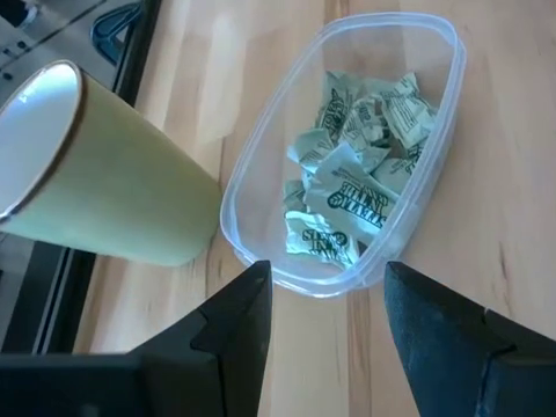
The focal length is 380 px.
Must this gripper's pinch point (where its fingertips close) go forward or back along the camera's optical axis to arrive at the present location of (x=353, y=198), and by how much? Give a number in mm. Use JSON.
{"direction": "forward", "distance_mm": 68}

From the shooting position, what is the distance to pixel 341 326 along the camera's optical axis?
191 millimetres

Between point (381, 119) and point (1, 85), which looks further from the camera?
point (1, 85)

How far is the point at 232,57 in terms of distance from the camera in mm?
332

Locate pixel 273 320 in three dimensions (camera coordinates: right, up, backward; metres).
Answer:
(-0.002, -0.063, -0.212)

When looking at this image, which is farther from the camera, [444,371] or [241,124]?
[241,124]

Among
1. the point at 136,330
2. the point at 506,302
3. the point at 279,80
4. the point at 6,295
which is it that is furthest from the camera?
the point at 6,295

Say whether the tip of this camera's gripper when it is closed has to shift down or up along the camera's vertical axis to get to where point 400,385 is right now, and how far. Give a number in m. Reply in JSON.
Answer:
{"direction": "down", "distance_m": 0.060}

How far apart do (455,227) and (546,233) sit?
3.7 cm

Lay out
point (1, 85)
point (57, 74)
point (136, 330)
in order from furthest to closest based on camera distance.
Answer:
point (1, 85)
point (136, 330)
point (57, 74)

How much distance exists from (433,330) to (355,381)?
118mm

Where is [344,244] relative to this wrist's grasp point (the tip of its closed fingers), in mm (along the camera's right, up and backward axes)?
(19, 1, -82)

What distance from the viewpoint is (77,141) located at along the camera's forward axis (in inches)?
6.79

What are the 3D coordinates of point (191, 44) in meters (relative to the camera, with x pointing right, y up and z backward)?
(-0.086, 0.163, -0.378)

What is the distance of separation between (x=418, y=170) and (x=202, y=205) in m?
0.148

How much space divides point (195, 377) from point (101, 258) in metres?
0.308

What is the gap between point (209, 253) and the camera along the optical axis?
25.9cm

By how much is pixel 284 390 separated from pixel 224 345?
0.152 m

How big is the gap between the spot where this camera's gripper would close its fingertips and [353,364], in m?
0.093

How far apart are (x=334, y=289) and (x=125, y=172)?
0.122m

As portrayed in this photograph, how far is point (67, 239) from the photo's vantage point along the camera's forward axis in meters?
0.201

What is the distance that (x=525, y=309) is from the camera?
151 millimetres

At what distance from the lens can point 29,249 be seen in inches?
82.88

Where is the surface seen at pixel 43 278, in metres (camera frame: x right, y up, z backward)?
(-1.183, -0.354, -1.930)

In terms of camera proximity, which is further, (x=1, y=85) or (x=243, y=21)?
(x=1, y=85)

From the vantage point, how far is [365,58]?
0.250m

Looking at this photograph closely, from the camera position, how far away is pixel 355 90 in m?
0.228
